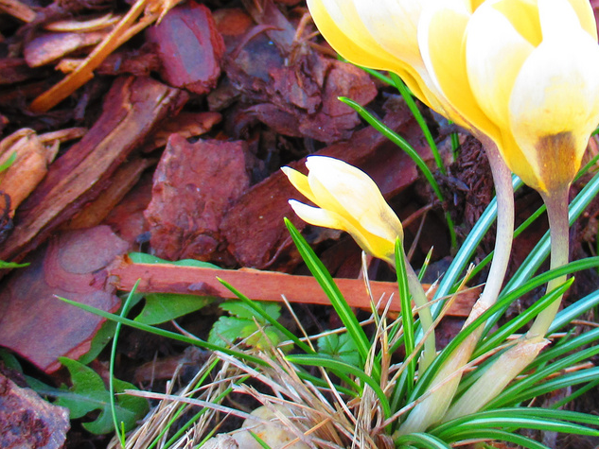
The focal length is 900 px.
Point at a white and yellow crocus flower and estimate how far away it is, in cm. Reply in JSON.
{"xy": [526, 70], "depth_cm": 12.8}
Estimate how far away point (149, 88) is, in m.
0.225
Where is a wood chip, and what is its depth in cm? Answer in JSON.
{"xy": [264, 286], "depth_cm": 19.9}
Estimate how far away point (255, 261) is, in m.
0.204
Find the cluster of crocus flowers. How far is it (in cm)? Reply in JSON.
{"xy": [469, 81], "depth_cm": 13.7}
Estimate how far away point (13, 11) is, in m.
0.233
